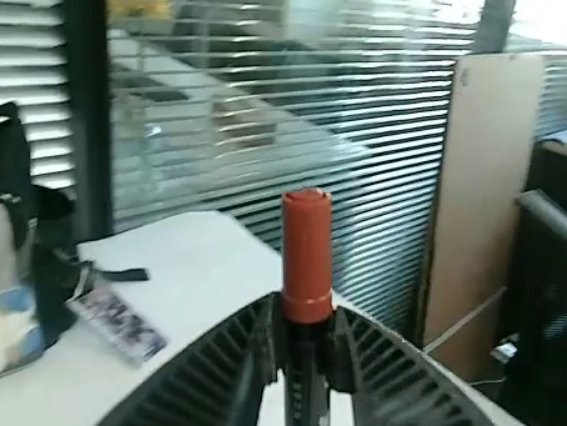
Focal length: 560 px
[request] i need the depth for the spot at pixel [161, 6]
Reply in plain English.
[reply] About 30 inches.
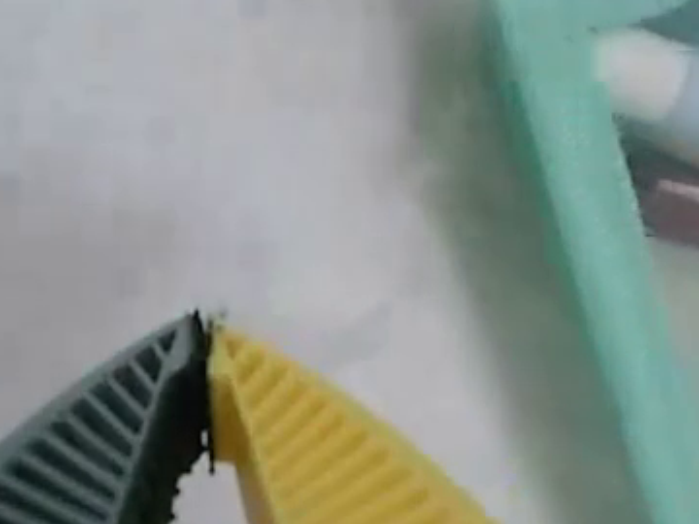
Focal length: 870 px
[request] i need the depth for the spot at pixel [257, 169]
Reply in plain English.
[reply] About 8 inches.
